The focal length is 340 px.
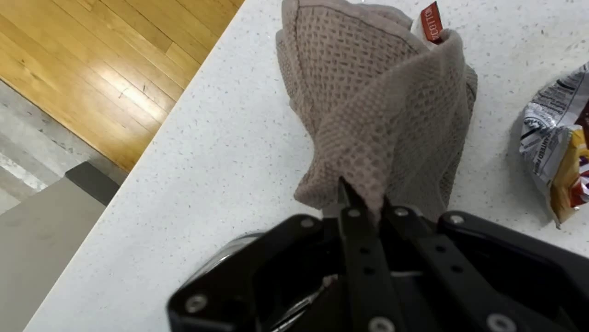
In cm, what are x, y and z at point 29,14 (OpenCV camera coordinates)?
(-94.3, -51.6, 118.1)

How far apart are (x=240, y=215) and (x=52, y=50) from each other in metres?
1.293

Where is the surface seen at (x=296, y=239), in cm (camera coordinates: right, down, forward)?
(0.0, 2.5, 10.9)

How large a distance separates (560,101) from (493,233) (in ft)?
0.669

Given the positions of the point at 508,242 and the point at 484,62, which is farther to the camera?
the point at 484,62

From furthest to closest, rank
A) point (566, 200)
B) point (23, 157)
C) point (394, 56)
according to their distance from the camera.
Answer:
point (23, 157), point (566, 200), point (394, 56)

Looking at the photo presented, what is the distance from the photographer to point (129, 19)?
1145mm

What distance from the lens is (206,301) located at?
84mm

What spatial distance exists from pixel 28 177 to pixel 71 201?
0.415m

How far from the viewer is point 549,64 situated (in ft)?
0.840

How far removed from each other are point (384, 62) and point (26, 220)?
1.363m

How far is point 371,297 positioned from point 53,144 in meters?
1.680

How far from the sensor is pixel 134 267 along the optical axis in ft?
1.345

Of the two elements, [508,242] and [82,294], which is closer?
[508,242]

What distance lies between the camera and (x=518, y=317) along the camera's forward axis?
7.0cm

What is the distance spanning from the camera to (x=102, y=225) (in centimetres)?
39.0

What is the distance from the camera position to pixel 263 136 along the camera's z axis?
0.315 metres

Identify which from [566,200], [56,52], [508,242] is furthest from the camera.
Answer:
[56,52]

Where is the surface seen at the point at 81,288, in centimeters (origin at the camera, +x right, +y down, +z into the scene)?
(-28.4, 16.6, 44.1)

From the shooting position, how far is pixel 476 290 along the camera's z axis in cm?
7.9

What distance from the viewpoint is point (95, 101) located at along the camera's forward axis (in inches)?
50.99

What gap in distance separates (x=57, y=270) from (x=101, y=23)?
84.0 centimetres

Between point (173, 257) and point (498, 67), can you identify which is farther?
point (173, 257)
